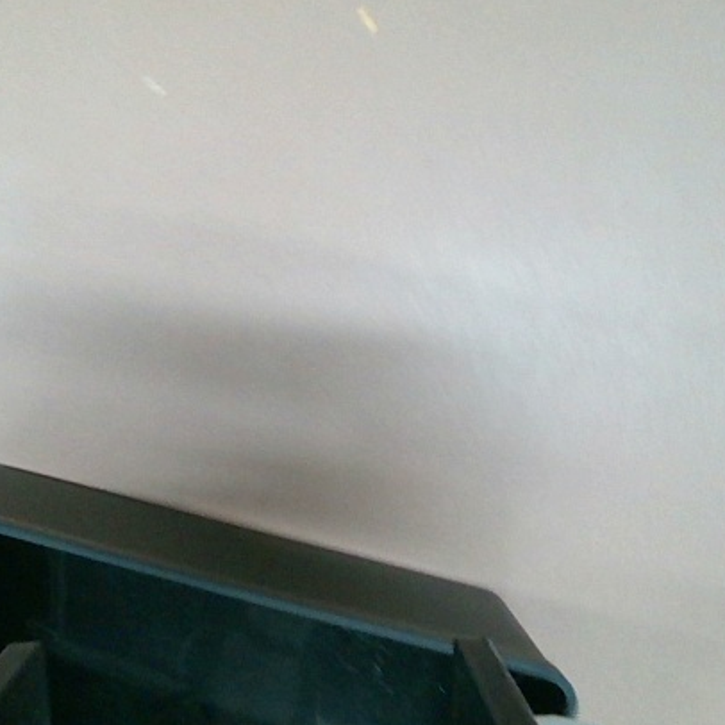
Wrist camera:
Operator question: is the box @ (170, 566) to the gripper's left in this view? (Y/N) Y
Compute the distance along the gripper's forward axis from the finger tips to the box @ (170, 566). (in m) approx. 0.100 m
